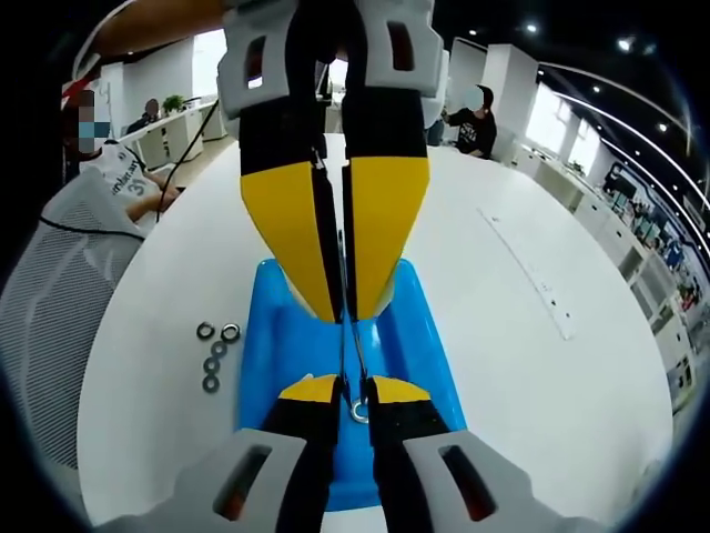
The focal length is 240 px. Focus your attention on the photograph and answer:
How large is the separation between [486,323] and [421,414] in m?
0.188

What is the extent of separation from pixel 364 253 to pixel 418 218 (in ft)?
1.010

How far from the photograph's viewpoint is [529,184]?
0.686 m

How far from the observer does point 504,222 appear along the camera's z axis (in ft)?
1.276

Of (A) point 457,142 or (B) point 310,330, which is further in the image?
(A) point 457,142

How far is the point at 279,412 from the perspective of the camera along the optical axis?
6.8 cm

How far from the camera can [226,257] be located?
0.240 meters

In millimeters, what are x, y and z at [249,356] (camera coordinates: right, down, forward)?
(-65, 51, 123)

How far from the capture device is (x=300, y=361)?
17.0 cm

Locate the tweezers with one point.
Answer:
[346,322]

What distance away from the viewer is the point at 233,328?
181mm

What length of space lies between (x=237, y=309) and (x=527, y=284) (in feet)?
1.187

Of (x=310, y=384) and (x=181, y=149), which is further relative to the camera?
(x=181, y=149)

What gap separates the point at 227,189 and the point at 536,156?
3276 millimetres

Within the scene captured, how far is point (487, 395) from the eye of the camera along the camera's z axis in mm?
162

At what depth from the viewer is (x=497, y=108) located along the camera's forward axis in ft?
9.103

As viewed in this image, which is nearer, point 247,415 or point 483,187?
point 247,415

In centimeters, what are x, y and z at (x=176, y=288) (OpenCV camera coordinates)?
(-19.5, 1.8, 19.8)
